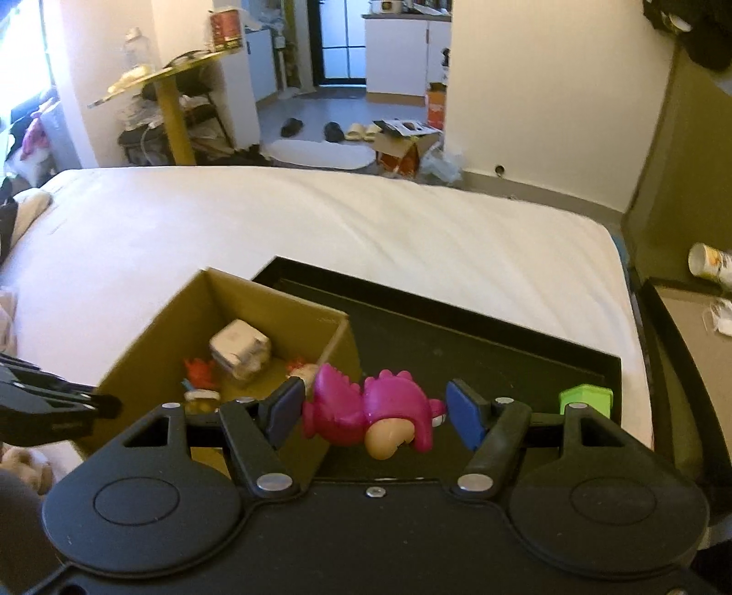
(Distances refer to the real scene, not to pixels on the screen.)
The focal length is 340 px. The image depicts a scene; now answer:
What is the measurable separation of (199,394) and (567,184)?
156.7cm

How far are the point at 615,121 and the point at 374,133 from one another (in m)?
1.265

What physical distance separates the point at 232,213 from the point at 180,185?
0.231m

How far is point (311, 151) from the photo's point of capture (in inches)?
65.59

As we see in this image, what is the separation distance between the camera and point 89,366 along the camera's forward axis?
31.5cm

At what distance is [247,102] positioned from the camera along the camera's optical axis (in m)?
1.583

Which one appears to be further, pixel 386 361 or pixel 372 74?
pixel 372 74

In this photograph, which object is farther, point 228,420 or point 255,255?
point 255,255

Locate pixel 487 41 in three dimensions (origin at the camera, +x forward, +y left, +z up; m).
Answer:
(0.976, -0.430, 0.999)

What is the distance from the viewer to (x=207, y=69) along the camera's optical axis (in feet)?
3.970

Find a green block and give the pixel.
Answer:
[587,398]

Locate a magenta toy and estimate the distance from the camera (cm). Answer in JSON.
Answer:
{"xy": [366, 412], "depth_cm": 12.2}

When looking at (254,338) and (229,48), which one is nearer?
(254,338)

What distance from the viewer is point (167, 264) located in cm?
44.3

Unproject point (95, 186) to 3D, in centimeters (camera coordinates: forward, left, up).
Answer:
(71.2, 83.2, 34.2)

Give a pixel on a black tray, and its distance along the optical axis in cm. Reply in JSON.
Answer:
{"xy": [503, 347], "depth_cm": 33.6}

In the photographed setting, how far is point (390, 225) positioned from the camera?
1.587 feet

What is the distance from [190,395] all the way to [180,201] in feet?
1.566

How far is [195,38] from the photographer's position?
1.142 metres

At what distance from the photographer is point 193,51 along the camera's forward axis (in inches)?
45.31
